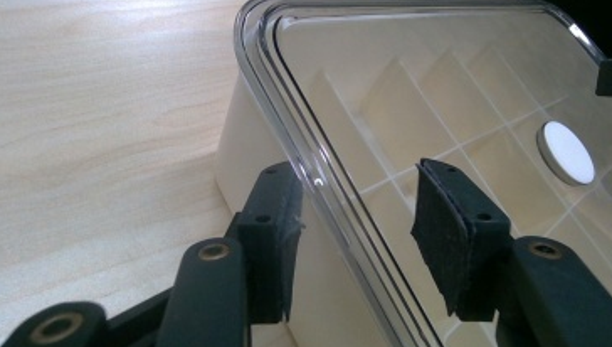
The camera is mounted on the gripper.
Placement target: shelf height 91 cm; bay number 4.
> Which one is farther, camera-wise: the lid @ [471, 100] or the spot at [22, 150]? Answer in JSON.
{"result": "lid @ [471, 100]"}
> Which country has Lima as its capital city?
Peru.
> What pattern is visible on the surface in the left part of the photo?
A light wood grain.
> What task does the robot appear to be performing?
Apparently gripping the edge of a container's cover.
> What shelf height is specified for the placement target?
91 cm.
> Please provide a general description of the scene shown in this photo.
A dark two-fingered gripper is positioned over the edge of a pale container with a transparent cover, which rests on a light wood-grain surface. Compartments are visible through the cover, and a round white piece appears toward the right side.
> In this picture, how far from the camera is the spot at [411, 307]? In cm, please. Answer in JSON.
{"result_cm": 8}
